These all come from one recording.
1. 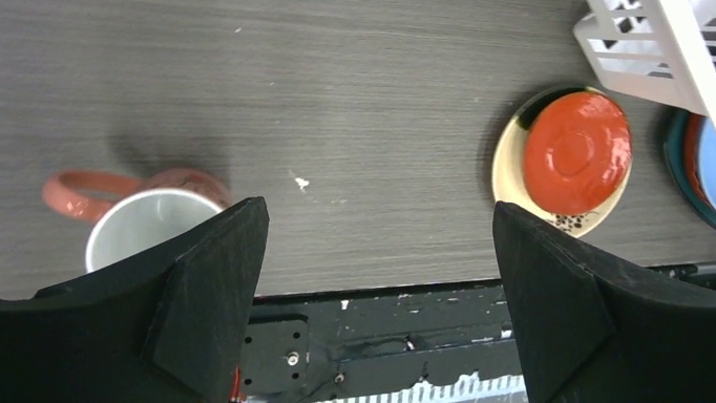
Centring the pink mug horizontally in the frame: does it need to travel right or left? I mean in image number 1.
Right.

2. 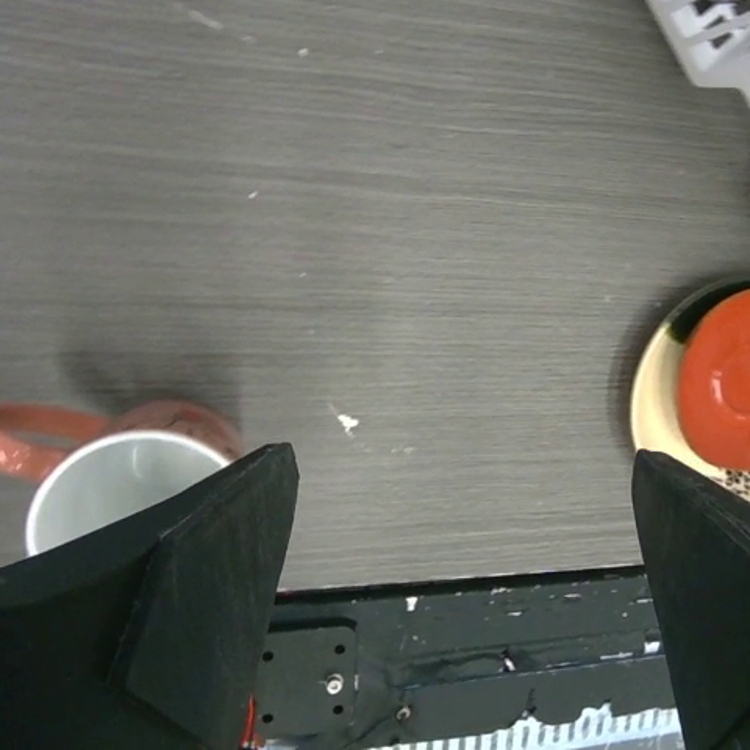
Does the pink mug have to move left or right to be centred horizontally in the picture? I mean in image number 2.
Right.

